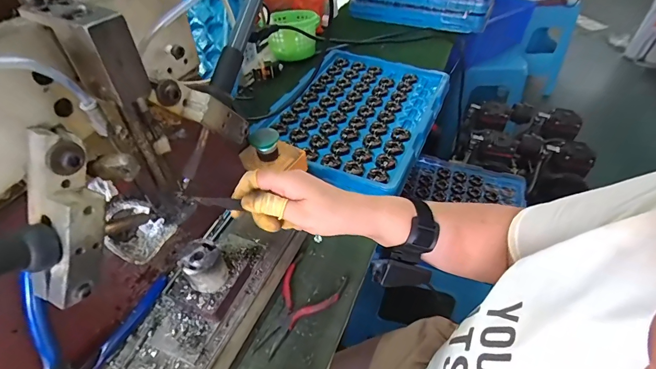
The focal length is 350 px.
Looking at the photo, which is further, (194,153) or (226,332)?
(226,332)

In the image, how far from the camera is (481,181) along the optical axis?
2.712ft

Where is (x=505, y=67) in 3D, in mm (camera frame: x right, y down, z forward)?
(737, -485, 1423)

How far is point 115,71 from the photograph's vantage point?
17.1 centimetres

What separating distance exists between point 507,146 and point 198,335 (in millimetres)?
859

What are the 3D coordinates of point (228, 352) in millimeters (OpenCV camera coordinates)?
(-94, 159, 331)

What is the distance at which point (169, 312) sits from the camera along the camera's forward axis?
341mm

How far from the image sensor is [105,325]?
320 mm

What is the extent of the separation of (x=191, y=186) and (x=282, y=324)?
19.8 cm

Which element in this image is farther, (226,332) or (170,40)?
(226,332)

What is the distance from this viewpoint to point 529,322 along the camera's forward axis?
25.6 centimetres

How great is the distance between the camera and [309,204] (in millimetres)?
325

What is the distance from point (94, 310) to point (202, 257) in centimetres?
10.9

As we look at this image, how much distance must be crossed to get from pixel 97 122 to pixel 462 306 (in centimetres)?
66.0

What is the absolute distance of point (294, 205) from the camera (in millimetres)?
330

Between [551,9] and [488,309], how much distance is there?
1.958m

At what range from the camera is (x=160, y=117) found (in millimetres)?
259

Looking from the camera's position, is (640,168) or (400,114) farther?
(640,168)

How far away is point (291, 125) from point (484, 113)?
0.678m

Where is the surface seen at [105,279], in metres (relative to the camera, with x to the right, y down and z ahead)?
(-0.200, 0.085, 0.319)

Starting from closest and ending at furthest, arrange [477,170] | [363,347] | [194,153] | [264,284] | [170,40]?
[170,40] < [194,153] < [264,284] < [363,347] < [477,170]

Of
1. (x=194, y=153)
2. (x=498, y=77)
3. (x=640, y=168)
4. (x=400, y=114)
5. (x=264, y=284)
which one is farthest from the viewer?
(x=640, y=168)

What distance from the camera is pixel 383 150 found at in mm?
566
